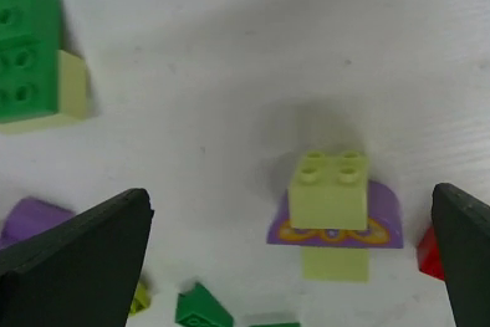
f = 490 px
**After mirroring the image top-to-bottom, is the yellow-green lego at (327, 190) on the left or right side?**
Right

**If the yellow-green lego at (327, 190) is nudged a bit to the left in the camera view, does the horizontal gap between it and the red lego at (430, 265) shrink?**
No

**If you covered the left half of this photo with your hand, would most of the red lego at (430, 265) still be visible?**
Yes

